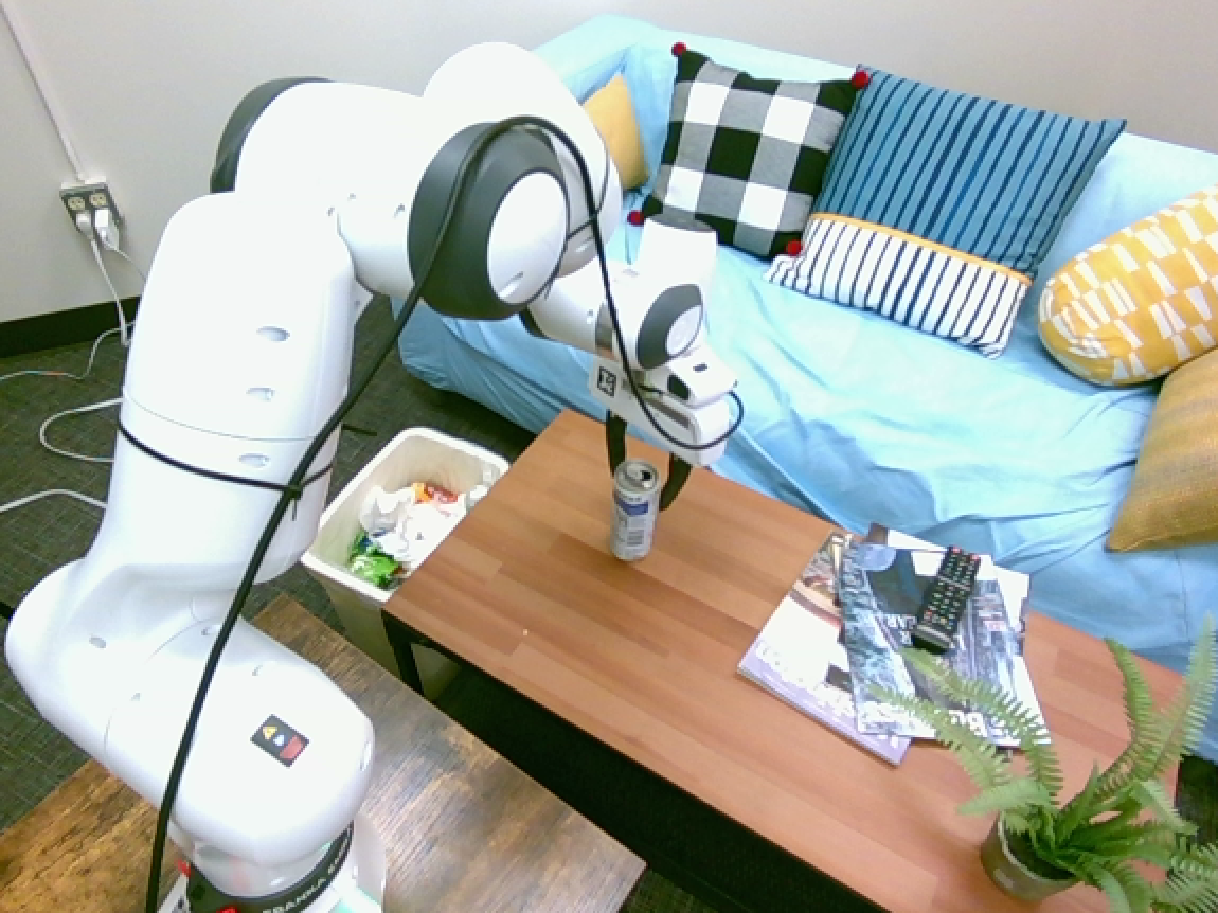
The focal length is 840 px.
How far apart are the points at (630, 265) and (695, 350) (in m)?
0.14
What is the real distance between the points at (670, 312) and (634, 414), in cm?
22.0
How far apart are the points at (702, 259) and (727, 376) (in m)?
0.13
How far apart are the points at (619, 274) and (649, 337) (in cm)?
7.1
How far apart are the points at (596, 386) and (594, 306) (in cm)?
23.6
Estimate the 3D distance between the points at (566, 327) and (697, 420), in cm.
18.1
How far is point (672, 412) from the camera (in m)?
0.95
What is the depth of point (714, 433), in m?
0.92
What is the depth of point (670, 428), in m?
0.95
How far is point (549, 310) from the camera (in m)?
0.84
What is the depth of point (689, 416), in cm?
92.6
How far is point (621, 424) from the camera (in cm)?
103.6
